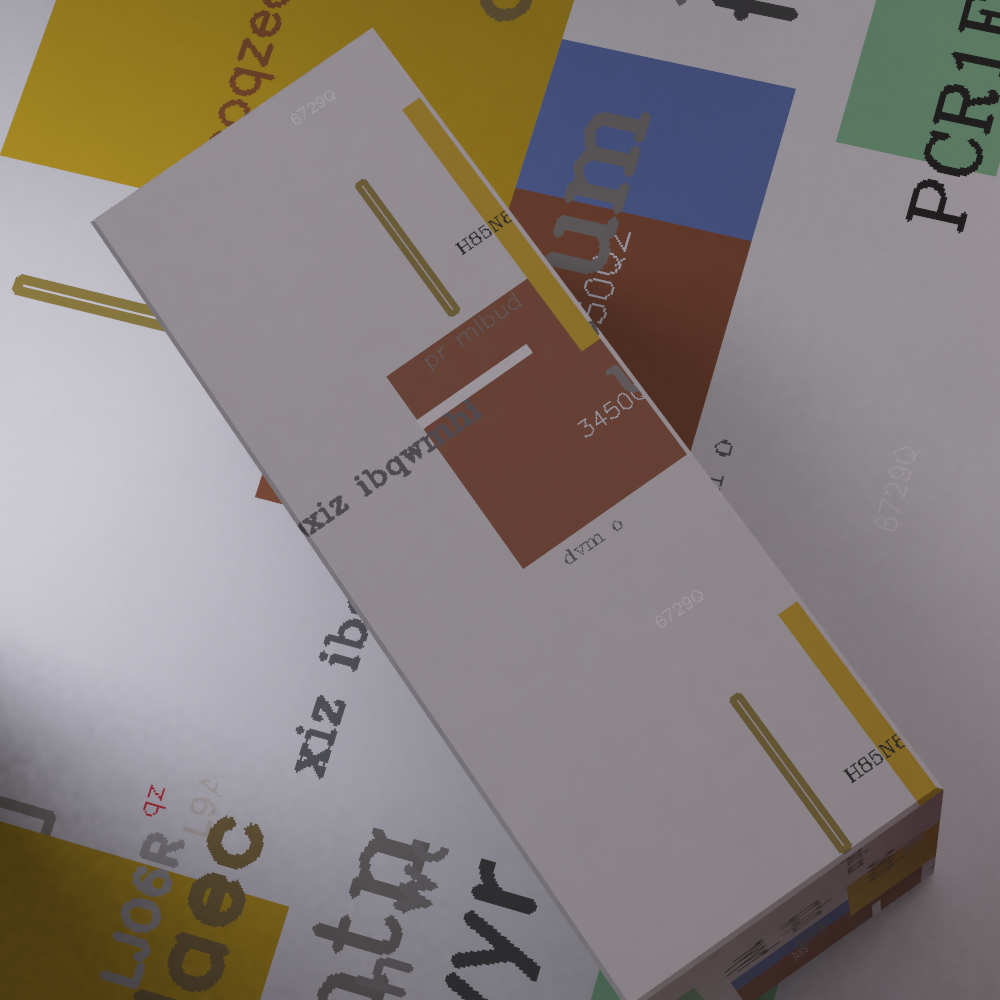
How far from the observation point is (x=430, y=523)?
427 millimetres

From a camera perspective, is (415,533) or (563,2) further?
(563,2)

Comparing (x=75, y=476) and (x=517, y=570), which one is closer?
(x=517, y=570)

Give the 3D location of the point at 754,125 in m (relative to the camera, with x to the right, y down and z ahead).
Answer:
(0.054, -0.080, 0.549)

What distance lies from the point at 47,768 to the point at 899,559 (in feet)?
0.593

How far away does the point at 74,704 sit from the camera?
537 millimetres

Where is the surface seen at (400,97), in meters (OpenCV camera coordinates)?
(-0.017, -0.070, 0.449)

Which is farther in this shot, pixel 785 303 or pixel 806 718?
pixel 785 303

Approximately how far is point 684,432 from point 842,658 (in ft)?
0.424

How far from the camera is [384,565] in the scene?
0.426m

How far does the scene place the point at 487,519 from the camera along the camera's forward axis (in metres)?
0.426

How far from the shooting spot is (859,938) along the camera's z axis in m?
0.501

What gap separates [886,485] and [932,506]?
0.034 ft

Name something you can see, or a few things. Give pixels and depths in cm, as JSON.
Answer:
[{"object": "box", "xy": [529, 539], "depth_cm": 42.4}]

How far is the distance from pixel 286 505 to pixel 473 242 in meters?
0.055

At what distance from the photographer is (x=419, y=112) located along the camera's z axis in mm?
447

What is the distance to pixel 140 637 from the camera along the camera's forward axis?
539mm

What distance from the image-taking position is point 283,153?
0.449 m
